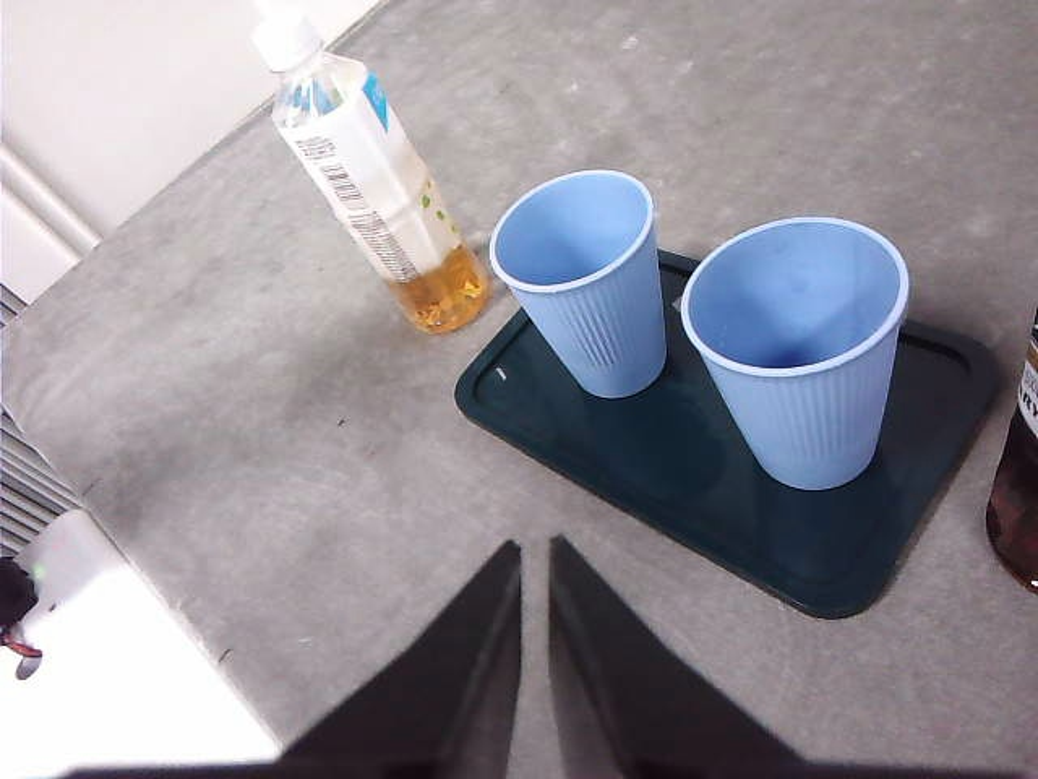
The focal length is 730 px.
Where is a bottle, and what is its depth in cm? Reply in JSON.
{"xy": [336, 120], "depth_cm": 37.9}
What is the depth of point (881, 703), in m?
0.291
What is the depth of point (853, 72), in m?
0.521
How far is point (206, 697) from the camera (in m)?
0.404
